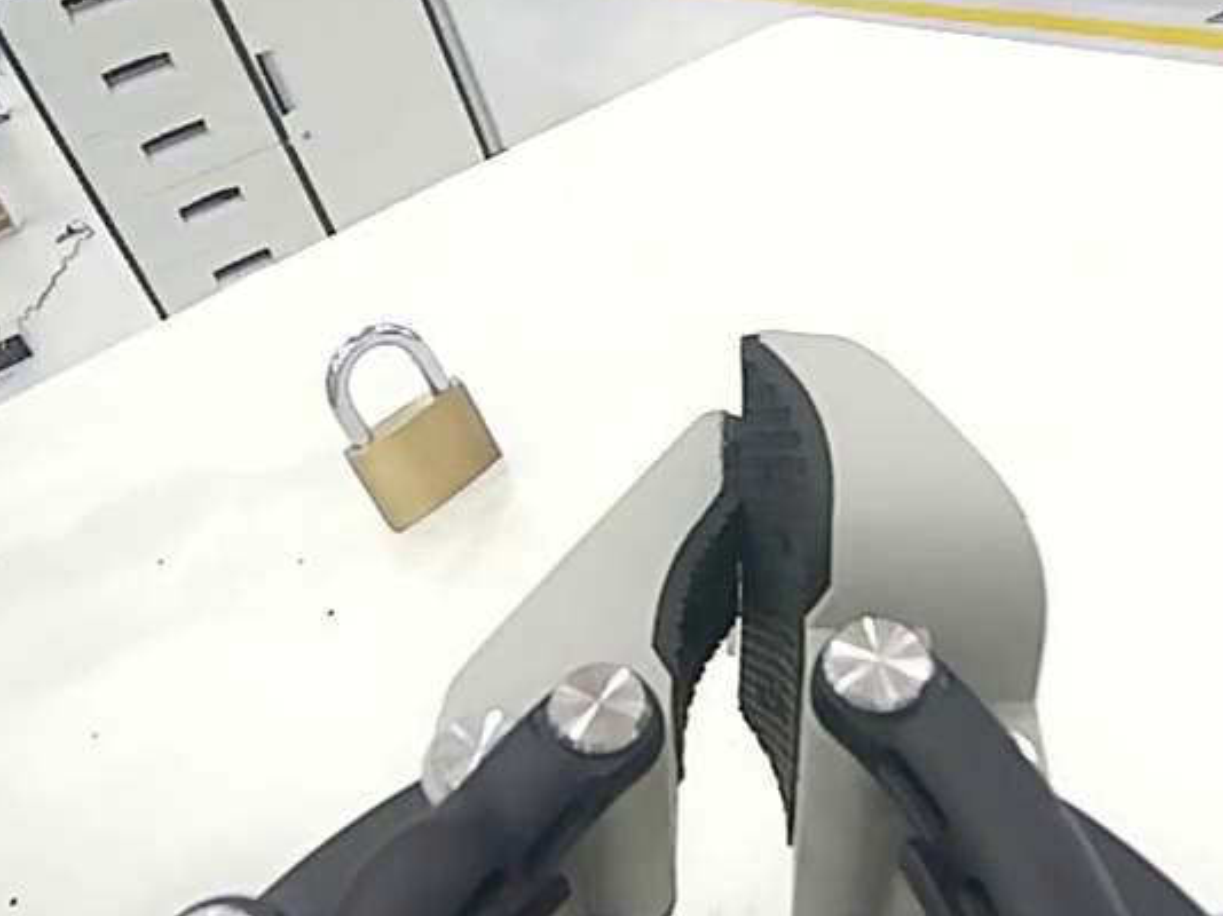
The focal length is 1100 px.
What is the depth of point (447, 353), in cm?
46.4
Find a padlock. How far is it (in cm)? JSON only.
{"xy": [440, 438], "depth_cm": 36.2}
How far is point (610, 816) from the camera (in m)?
0.08
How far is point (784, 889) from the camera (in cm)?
20.0
